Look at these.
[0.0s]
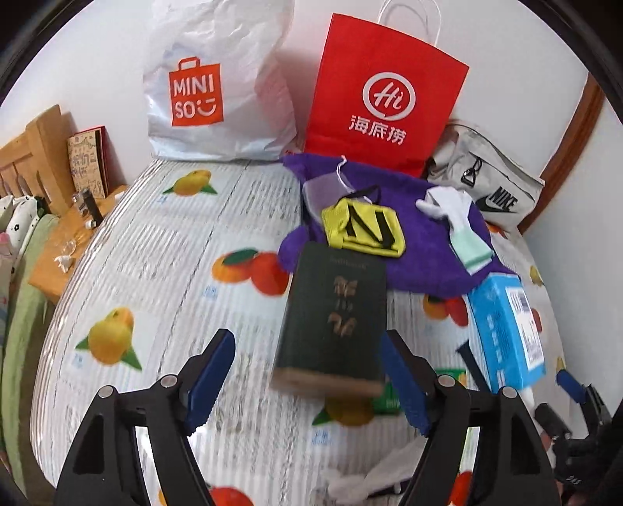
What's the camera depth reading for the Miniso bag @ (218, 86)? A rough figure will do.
Roughly 22 cm.
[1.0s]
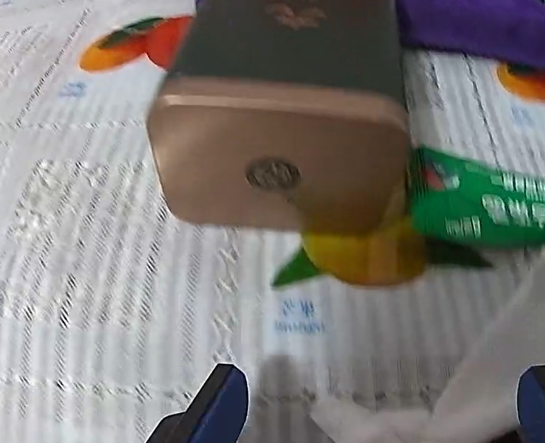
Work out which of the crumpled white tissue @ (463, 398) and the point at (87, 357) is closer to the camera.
The crumpled white tissue @ (463, 398).
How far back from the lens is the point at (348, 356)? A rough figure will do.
Roughly 14 cm.
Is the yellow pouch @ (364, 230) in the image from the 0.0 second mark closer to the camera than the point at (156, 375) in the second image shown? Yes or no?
No.
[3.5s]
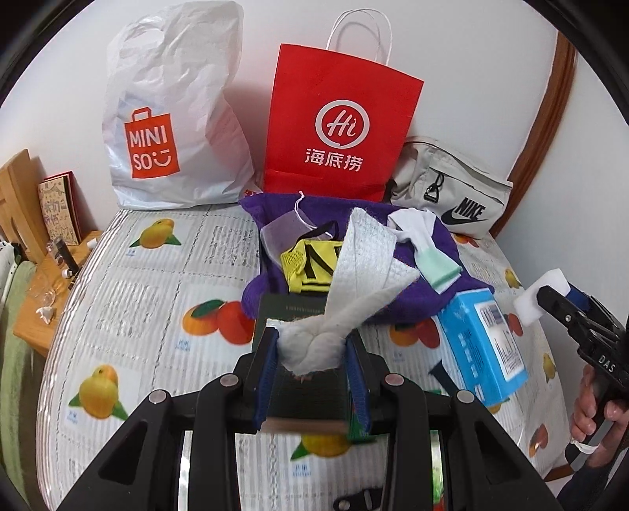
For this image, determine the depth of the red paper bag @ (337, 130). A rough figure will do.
Roughly 33 cm.
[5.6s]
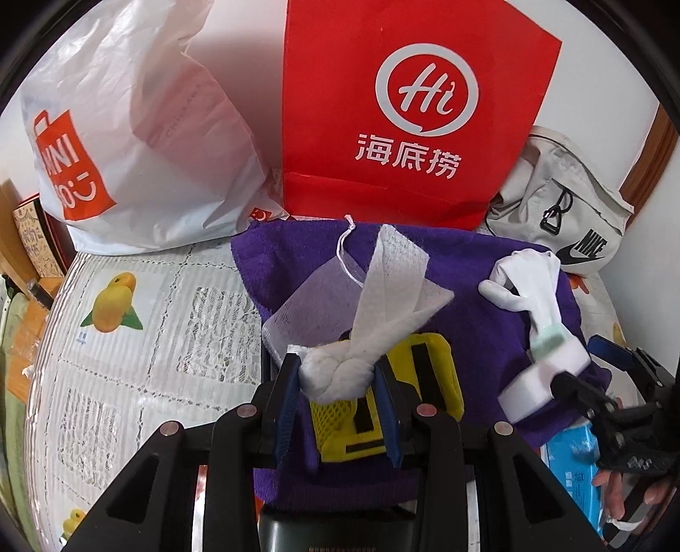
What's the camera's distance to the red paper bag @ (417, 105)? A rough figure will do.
Roughly 16 cm.
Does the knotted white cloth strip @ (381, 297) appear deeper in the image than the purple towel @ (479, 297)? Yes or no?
No.
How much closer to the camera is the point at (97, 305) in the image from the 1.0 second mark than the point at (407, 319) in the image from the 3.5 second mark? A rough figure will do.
14 cm.
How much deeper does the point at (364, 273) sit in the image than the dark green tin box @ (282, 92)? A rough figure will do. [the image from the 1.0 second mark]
Roughly 4 cm.
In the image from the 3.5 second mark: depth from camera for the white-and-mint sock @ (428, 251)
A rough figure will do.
Roughly 35 cm.
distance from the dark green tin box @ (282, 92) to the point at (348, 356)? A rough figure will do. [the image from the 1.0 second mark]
Roughly 9 cm.
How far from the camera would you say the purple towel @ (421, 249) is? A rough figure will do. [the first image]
Roughly 31 cm.
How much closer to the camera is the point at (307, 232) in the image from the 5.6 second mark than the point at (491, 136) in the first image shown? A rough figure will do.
10 cm.
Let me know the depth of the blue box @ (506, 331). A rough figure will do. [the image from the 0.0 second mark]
Roughly 21 cm.
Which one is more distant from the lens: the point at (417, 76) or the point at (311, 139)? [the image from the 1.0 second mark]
The point at (417, 76).
